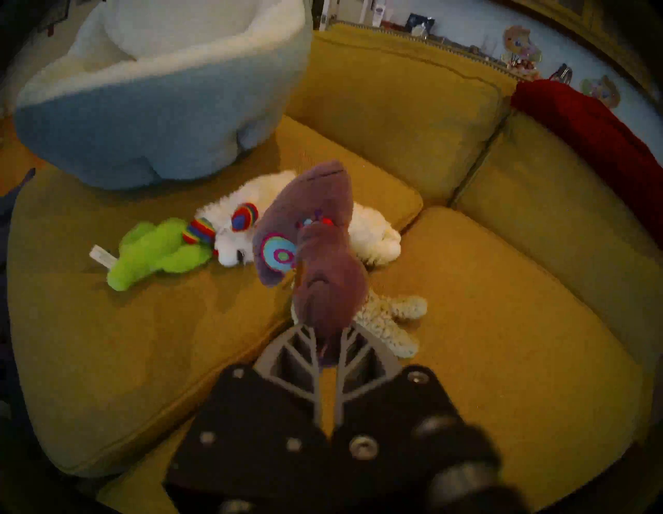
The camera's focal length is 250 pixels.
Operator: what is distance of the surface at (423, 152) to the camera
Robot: 51.0 centimeters.
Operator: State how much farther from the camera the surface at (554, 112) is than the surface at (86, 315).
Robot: 14.3 centimeters.
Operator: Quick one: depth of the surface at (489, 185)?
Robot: 47.2 centimeters.
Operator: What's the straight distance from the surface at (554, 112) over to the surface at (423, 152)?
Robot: 25.9 centimeters.
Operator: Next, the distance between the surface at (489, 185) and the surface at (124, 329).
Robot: 62.0 centimeters.
